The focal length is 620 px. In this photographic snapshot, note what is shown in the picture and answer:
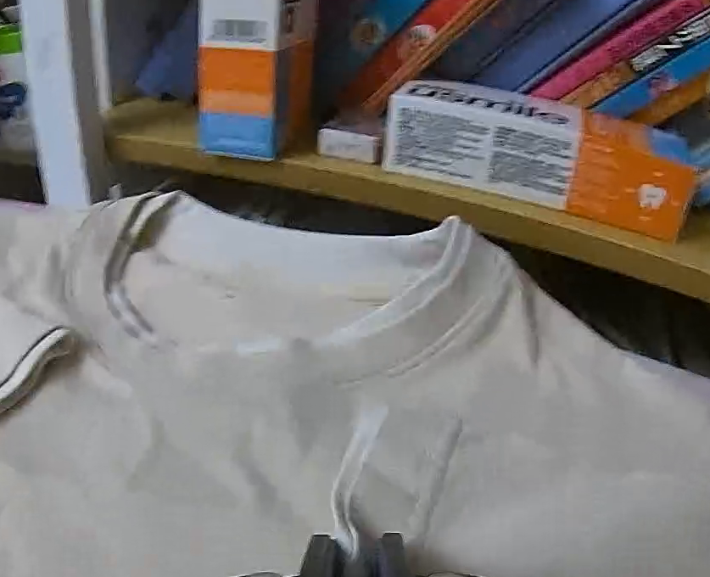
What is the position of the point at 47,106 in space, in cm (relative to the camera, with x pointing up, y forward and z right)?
(10.8, 31.7, -17.0)

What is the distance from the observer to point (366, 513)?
0.551 feet

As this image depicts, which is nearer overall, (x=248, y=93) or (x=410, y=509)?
(x=410, y=509)

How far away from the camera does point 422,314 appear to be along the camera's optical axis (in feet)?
0.751

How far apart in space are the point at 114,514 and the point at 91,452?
0.090ft

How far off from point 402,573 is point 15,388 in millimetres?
166

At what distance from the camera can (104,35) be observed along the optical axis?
1.066 feet

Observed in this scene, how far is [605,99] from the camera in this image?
0.963 feet

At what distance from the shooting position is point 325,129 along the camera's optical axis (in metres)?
0.305

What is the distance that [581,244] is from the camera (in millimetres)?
268

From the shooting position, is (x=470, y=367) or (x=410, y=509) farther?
(x=470, y=367)

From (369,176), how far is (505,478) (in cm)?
16.0

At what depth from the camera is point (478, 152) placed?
0.279 meters

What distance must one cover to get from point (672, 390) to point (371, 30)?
23.1cm

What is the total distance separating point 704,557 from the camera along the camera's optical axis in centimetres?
15.0

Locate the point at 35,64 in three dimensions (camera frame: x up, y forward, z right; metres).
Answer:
(0.131, 0.306, -0.174)

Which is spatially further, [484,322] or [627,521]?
[484,322]
